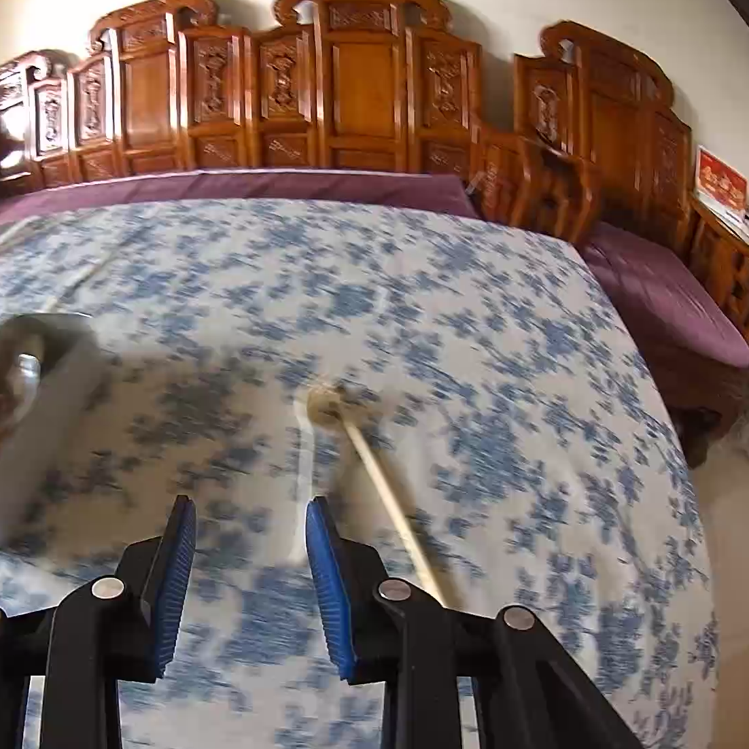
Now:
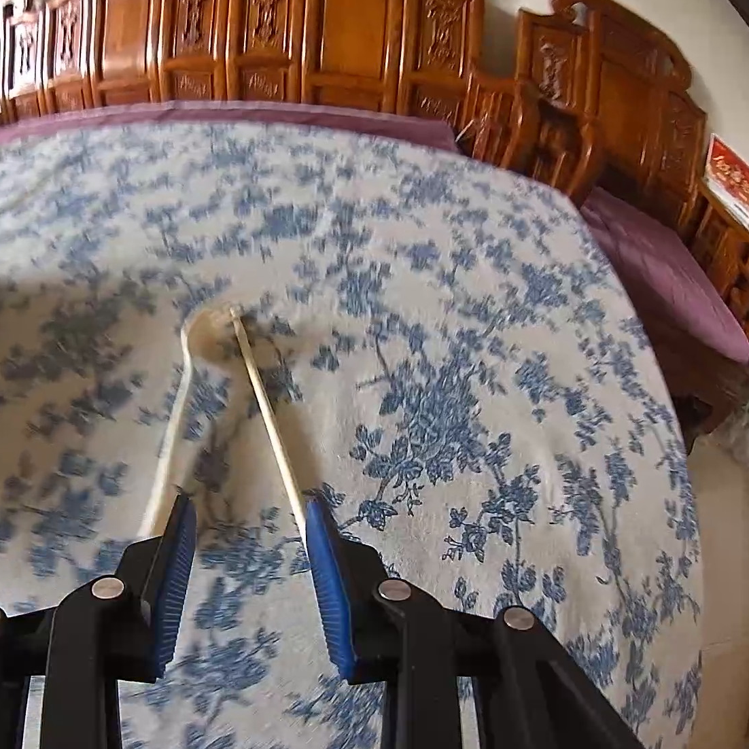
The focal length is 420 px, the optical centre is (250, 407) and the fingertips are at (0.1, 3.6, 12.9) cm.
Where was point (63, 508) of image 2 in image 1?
[219, 547]
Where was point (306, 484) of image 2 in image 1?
[407, 511]
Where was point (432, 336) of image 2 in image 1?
[480, 392]
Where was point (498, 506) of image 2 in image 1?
[540, 513]
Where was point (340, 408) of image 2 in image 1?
[422, 453]
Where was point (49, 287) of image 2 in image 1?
[154, 361]
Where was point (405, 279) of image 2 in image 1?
[453, 345]
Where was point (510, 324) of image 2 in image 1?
[537, 374]
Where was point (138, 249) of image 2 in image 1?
[230, 327]
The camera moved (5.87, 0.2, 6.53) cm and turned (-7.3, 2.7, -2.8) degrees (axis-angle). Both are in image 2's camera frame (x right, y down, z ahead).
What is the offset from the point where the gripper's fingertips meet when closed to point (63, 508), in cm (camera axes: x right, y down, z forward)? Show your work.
Same point in image 1: (219, 547)
Lens distortion: too large to triangulate
Depth by eye ≈ 19.0 cm
Right of the camera ≈ -9.3 cm
Down from the camera ≈ 5.0 cm
From the fingertips = (right, down, depth) − fingertips = (-9.3, 5.0, 19.0) − (0.1, 3.6, 12.9) = (-9.4, 1.4, 6.1) cm
Between the fingers? no
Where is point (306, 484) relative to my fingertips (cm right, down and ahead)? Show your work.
Same point in image 1: (407, 511)
Lens distortion: too large to triangulate
Depth by eye ≈ 19.6 cm
Right of the camera = (x − centre x) × depth / focal length = (306 − 250) × 19.6 / 420 = 2.6 cm
Down from the camera = (y − centre y) × depth / focal length = (484 − 407) × 19.6 / 420 = 3.6 cm
From the fingertips = (right, down, depth) − fingertips = (2.6, 3.6, 19.6) − (0.1, 3.6, 12.9) = (2.5, 0.0, 6.7) cm
Between the fingers? no
